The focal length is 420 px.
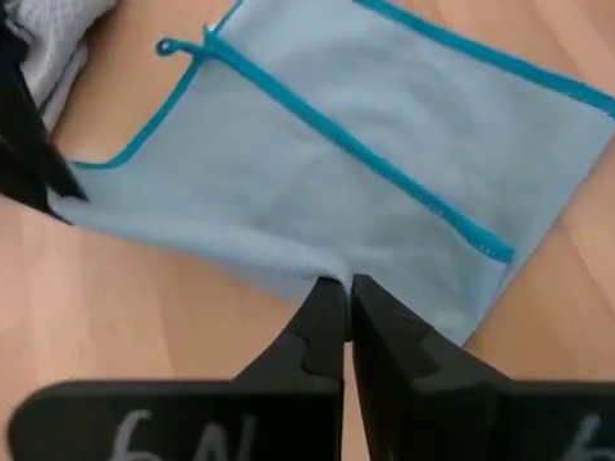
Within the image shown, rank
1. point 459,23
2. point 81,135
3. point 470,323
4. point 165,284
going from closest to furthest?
1. point 470,323
2. point 459,23
3. point 165,284
4. point 81,135

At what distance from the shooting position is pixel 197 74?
0.244 metres

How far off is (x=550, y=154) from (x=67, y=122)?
0.290m

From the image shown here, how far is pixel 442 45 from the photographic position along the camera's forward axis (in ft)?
0.622

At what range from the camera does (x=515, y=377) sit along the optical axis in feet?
0.512

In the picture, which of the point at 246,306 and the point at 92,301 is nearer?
the point at 246,306

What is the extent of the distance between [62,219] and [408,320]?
0.182 metres

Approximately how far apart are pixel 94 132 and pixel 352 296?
0.245 metres

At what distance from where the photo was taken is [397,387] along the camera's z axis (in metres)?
0.066

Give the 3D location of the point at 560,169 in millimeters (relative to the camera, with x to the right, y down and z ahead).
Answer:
(100, -24, 161)

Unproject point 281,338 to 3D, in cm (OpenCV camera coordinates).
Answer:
(-0.4, 1.9, 7.1)

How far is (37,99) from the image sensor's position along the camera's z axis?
0.906ft

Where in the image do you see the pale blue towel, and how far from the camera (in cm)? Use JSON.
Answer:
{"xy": [350, 167], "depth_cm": 19.3}

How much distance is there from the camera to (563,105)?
0.165m

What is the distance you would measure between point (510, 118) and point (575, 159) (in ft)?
0.099

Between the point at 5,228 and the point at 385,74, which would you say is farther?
the point at 5,228

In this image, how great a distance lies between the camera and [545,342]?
0.155 m

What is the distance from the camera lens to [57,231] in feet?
0.869
